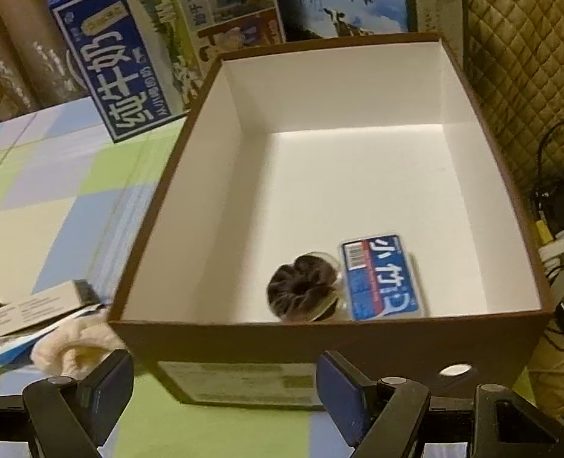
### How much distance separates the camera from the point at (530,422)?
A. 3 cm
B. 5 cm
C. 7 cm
C.

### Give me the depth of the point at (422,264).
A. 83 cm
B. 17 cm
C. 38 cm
C.

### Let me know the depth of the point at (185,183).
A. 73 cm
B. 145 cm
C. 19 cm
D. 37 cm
D.

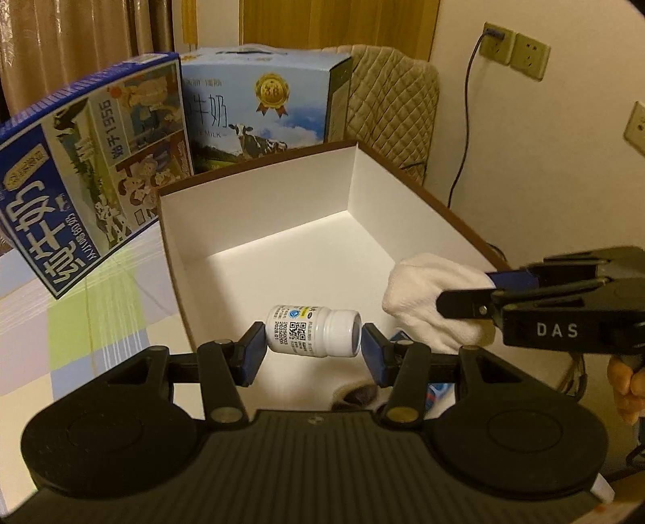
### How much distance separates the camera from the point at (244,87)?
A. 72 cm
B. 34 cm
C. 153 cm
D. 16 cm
B.

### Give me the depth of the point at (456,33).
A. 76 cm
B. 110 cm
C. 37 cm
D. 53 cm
D.

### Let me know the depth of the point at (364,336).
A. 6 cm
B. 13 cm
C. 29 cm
B.

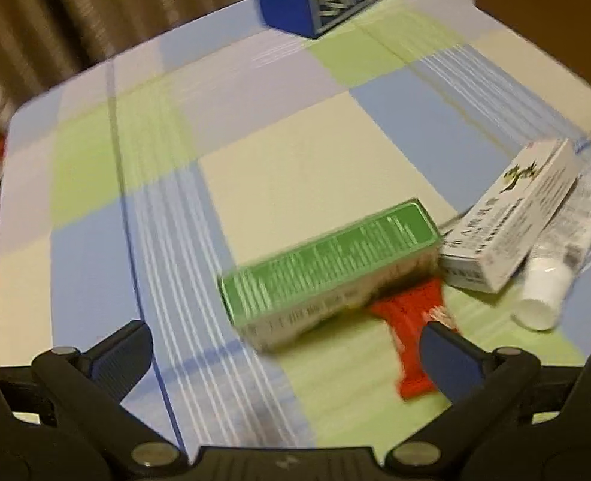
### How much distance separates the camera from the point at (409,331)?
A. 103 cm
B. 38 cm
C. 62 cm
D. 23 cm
D.

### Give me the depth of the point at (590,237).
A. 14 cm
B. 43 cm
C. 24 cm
C.

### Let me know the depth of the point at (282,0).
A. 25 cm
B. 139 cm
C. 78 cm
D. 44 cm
D.

